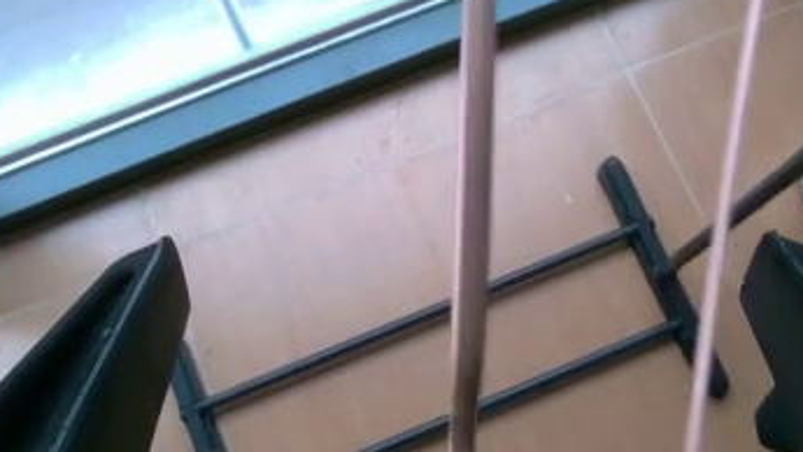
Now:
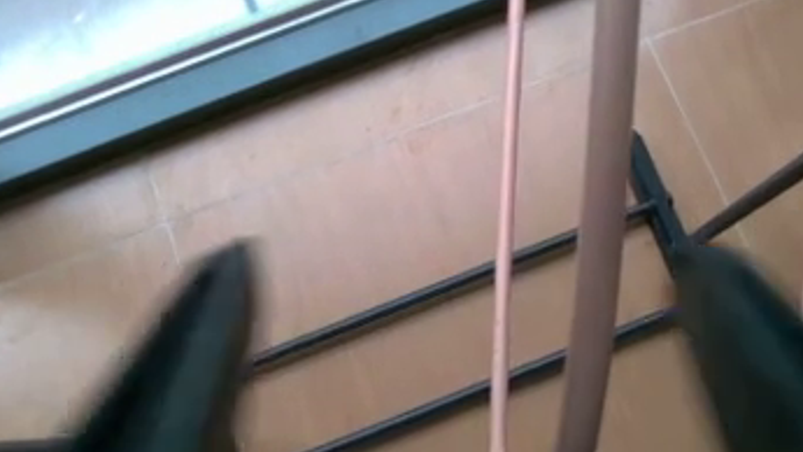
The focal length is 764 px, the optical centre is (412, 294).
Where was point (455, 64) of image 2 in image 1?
[441, 96]
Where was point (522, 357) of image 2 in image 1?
[513, 378]
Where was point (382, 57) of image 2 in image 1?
[371, 90]
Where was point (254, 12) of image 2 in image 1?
[248, 49]
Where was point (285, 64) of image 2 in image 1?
[277, 98]
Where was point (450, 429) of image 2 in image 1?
[442, 451]
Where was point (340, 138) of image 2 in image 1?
[332, 169]
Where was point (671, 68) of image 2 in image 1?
[649, 97]
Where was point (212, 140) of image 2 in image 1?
[207, 173]
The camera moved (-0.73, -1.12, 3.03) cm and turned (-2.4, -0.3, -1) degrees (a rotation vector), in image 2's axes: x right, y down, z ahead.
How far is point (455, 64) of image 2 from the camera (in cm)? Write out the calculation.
In image 1: (441, 96)
Lens distortion: small
With the camera's turn undone = (441, 96) rotated by (2.4, 0.3, 1) degrees = (449, 62)
Disparity in x = 449 - 455 = -6 px, too small to triangulate
Depth ≈ 123.8 cm
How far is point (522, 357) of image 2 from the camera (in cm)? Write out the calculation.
In image 1: (513, 378)
Lens distortion: small
With the camera's turn undone = (513, 378) rotated by (2.4, 0.3, 1) degrees = (515, 348)
Disparity in y = 348 - 357 = -9 px, too small to triangulate
Depth ≈ 114.4 cm
